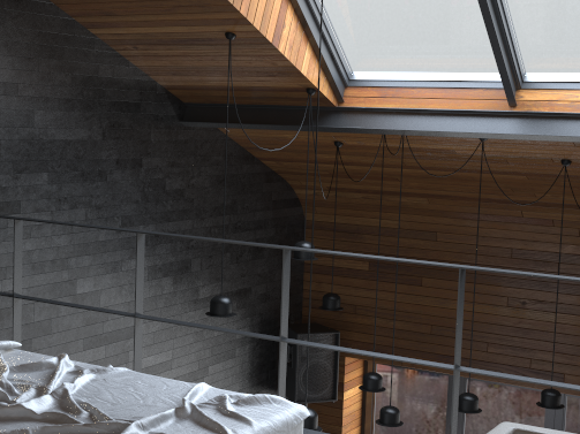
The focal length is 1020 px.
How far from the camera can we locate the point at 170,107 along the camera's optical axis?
813 centimetres

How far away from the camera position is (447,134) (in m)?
7.21

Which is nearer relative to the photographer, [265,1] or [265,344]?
[265,1]

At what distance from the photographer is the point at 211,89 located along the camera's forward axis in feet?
25.7

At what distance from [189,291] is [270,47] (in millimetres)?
2593

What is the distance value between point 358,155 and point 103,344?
2.69m

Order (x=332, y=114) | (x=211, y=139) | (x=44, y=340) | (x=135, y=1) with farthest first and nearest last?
(x=211, y=139), (x=332, y=114), (x=44, y=340), (x=135, y=1)

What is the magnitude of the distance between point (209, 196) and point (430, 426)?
137 inches

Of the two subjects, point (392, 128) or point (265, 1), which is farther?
point (392, 128)

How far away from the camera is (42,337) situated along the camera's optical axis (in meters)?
7.02

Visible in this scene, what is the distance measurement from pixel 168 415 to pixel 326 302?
5.48 m

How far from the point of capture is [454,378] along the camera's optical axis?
4788mm

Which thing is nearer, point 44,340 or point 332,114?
point 44,340

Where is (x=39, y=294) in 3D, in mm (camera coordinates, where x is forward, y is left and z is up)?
(6969, 1725, -533)

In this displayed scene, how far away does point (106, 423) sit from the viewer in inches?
115

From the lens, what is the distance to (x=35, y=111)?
6.79 meters

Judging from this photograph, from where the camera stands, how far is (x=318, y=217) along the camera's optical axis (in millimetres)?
10207

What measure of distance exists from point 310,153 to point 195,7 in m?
2.69

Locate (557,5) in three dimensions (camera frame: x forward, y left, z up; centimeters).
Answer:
(645, -166, 132)

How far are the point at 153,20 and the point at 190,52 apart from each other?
1.61ft

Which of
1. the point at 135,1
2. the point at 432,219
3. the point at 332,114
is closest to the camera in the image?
the point at 135,1

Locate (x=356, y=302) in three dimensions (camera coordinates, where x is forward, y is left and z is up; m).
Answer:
(10.11, -0.65, -0.84)

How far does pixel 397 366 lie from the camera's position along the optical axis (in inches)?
411
